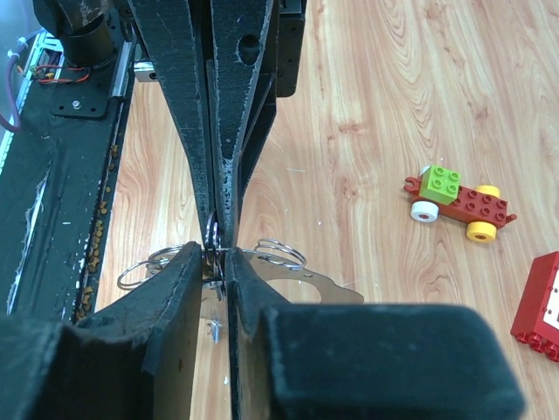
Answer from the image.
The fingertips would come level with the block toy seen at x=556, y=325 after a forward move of 6.1 cm.
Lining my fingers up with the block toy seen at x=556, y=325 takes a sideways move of 32.2 cm to the right.
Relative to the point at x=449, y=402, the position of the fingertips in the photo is higher.
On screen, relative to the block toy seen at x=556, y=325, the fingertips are higher.
